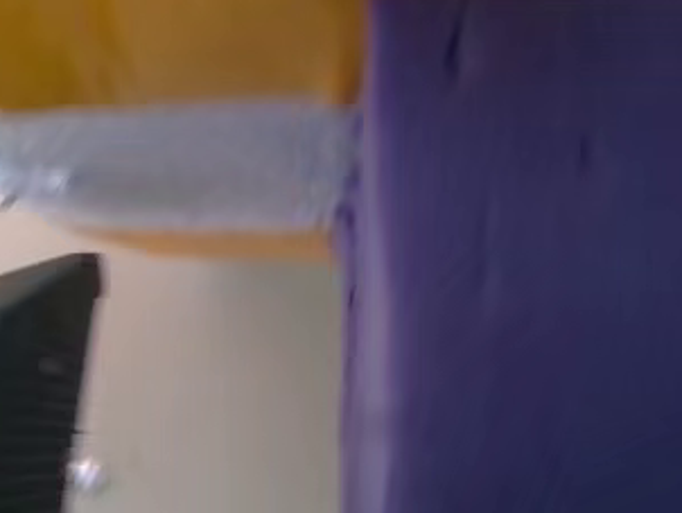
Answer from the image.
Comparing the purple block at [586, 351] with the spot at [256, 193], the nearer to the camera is the purple block at [586, 351].
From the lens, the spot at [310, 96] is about 66 millimetres away.
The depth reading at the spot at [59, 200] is 88 millimetres.
